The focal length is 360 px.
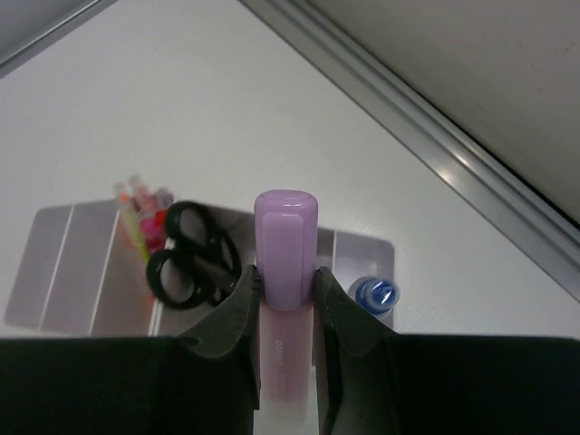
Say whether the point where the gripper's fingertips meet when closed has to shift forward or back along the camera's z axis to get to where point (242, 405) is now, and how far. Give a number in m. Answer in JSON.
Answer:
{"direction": "back", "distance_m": 0.068}

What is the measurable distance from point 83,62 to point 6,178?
156 millimetres

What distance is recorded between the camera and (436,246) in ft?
1.10

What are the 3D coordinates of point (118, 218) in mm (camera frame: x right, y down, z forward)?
(-116, -1, 234)

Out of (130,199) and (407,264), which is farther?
(407,264)

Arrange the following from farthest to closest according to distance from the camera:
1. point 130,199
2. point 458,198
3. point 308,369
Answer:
point 458,198
point 130,199
point 308,369

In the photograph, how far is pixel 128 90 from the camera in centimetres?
39.8

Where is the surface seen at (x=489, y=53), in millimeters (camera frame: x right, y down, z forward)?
(182, -155, 328)

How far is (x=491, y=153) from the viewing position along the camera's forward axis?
1.298 feet

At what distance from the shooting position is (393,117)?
0.38 meters

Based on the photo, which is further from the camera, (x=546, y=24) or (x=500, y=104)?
(x=500, y=104)

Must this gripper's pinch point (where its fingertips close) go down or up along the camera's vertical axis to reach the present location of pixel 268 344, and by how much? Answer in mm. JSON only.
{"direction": "down", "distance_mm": 29}

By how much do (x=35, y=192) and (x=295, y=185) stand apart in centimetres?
27.1

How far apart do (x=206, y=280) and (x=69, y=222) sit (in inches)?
4.78

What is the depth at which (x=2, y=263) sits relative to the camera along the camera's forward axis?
346 millimetres

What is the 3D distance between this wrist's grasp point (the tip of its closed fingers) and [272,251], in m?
0.02

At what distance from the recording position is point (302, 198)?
5.16 inches

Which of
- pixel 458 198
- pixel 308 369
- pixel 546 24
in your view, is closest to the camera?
pixel 308 369

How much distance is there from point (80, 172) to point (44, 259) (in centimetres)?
12.7

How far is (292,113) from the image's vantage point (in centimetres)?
38.1

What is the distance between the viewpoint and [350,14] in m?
0.43

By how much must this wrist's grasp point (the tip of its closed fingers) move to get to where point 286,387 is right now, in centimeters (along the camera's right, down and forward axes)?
(-0.1, 5.0, 0.6)

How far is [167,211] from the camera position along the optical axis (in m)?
0.20

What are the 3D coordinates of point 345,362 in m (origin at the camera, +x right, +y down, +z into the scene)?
(0.010, 0.027, 0.068)

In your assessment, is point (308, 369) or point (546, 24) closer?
point (308, 369)

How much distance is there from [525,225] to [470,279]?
0.278ft

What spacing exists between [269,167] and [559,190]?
0.980 feet
